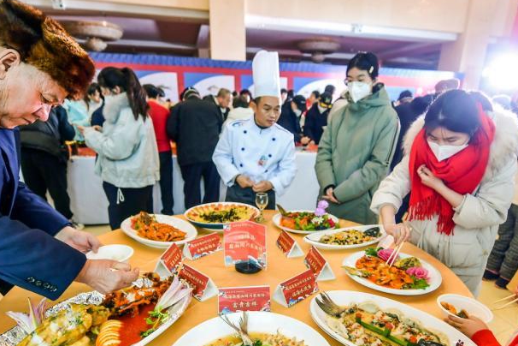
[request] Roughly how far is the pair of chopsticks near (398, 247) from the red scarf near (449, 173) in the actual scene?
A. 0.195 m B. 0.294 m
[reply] B.
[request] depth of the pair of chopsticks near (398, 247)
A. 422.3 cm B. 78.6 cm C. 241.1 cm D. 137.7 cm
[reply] D.
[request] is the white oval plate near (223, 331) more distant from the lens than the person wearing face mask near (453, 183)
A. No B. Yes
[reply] A.
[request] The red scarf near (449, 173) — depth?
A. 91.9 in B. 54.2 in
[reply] B.
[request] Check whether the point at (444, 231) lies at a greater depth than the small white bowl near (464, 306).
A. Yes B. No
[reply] A.
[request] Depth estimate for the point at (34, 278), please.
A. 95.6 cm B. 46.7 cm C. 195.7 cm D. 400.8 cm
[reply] A.
